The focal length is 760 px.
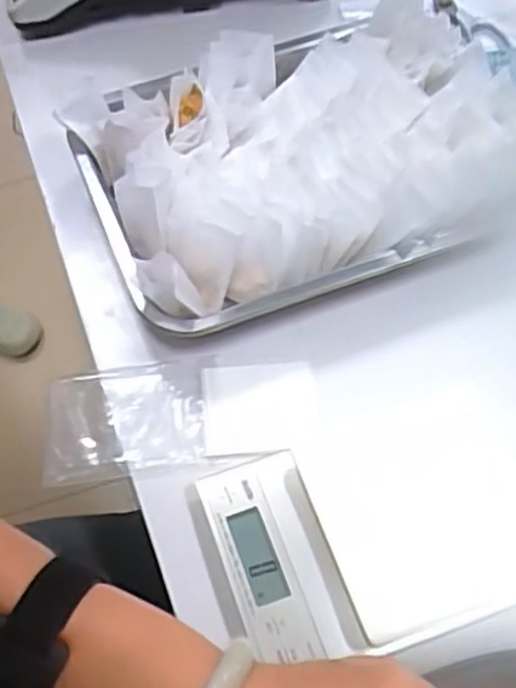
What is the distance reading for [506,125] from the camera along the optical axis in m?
0.610

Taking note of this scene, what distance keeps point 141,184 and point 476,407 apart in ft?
0.970

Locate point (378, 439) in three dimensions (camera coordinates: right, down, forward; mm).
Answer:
(87, 69, 545)

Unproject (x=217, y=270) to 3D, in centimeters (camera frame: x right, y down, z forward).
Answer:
(-3.1, -5.5, 58.0)

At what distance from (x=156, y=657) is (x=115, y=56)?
682 mm

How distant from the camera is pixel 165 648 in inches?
11.80

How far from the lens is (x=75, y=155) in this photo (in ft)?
2.122

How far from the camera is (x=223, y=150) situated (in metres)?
0.629

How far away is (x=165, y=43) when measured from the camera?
0.839m

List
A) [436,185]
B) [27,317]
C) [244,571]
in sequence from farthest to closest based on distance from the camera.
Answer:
[27,317] → [436,185] → [244,571]

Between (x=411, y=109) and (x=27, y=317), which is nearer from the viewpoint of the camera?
(x=411, y=109)

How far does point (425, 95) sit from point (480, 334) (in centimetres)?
20.7

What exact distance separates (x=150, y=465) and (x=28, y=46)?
0.505m

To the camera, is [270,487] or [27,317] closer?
[270,487]

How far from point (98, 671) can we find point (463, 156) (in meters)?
0.471

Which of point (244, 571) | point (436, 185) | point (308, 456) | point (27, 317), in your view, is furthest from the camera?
point (27, 317)

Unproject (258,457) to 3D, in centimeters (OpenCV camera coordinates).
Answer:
(0.0, 7.8, 52.2)

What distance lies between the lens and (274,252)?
56.9 centimetres

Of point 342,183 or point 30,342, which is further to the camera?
point 30,342

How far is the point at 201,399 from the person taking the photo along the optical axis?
0.558 metres

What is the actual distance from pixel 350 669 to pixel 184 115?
0.484 m

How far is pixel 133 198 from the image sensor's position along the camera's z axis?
57.1 centimetres

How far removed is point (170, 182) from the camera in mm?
561
